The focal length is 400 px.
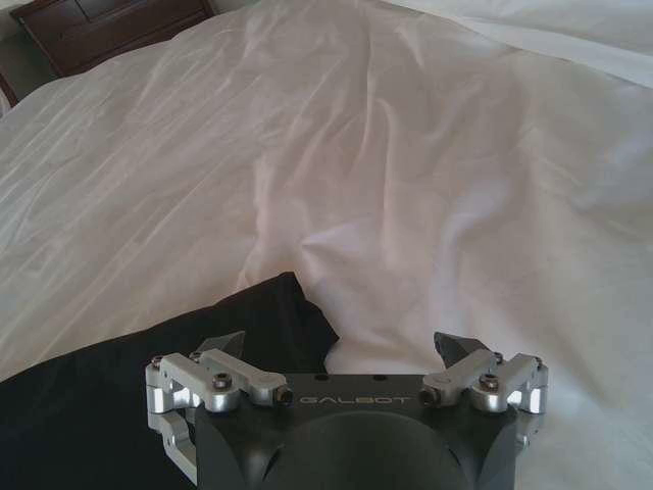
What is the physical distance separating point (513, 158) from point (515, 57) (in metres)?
0.222

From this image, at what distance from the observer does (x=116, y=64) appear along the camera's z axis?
1282mm

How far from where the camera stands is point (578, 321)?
23.1 centimetres

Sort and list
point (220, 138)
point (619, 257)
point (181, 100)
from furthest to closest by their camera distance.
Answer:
point (181, 100) → point (220, 138) → point (619, 257)

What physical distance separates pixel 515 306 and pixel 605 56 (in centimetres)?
29.4

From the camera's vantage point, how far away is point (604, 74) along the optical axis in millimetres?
386

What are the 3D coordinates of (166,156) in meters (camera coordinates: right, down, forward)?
(-0.240, -0.144, 0.615)

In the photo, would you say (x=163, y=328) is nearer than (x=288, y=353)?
No

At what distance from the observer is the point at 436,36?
24.35 inches

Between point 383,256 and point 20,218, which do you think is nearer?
point 383,256

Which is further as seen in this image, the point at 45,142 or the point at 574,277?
the point at 45,142

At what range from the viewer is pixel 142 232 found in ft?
1.598

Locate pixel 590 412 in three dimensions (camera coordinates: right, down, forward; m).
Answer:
(0.135, 0.082, 0.199)

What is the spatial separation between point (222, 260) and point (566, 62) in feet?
1.376

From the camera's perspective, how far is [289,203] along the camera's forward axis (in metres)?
0.422

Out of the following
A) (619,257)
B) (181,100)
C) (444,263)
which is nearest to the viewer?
(619,257)

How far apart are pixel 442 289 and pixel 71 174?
2.229 feet

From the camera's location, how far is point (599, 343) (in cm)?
21.8

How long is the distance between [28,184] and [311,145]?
1.882 feet

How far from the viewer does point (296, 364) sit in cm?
27.2

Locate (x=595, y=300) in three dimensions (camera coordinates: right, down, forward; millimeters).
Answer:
(162, 30, 235)

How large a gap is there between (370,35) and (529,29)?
0.333 m

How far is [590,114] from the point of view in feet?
1.158
